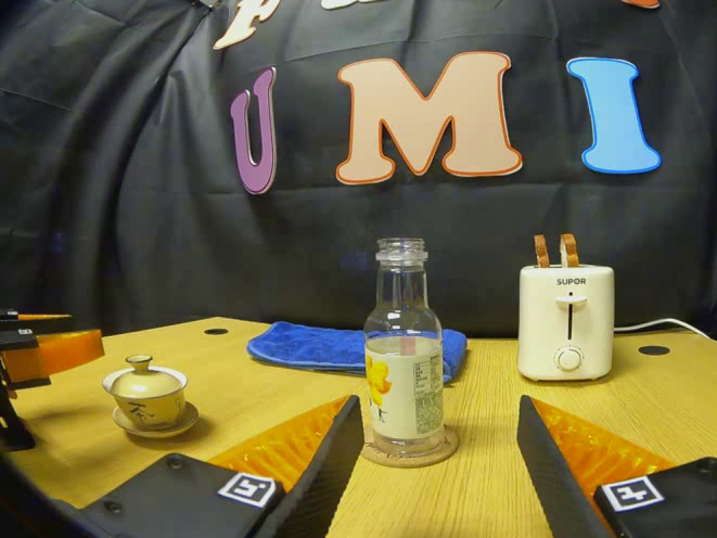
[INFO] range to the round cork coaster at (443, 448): 25.7 centimeters
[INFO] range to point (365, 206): 72.3 centimeters
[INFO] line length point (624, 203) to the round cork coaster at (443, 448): 58.7 centimeters
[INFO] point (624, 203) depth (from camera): 49.8 centimeters
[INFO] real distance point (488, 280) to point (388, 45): 66.4 centimeters
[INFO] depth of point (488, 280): 63.4 centimeters
